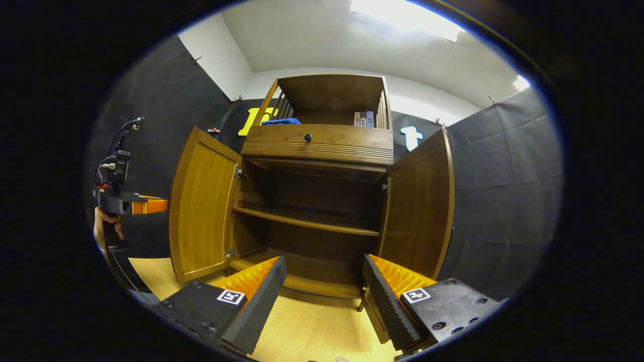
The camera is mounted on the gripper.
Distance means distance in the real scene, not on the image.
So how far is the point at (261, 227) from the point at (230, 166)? 16.4 in
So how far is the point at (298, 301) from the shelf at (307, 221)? 15.3 in
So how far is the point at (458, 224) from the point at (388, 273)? 42.5 in
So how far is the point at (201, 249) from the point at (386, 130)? 30.5 in
